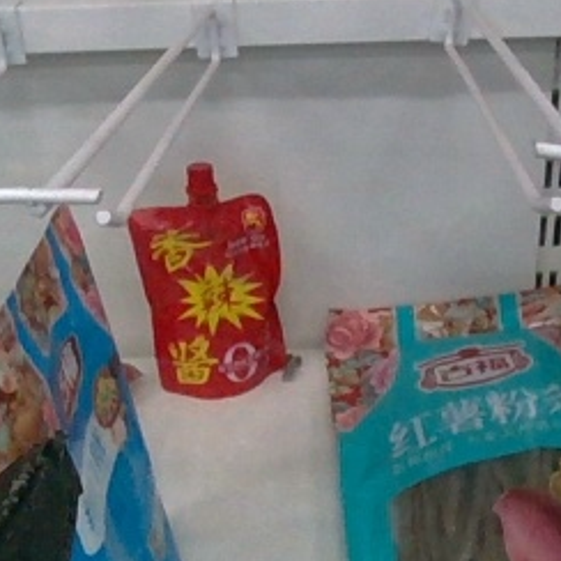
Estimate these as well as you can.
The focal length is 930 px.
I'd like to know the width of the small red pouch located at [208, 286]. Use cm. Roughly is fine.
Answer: 10
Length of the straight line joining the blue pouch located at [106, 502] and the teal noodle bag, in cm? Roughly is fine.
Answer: 22
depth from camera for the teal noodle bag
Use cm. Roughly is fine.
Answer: 48
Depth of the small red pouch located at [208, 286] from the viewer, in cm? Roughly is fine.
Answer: 64
